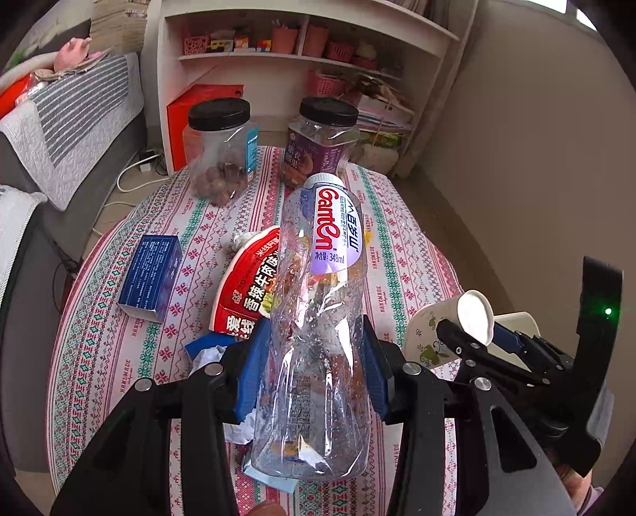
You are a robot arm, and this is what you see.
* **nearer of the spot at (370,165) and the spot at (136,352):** the spot at (136,352)
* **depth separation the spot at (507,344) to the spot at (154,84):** 530 millimeters
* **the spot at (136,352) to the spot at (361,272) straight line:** 268 millimeters
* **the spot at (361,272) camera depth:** 120 millimeters
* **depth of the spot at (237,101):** 299 millimeters
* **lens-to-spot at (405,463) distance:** 41 millimeters
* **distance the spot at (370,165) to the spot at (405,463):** 1029 millimeters
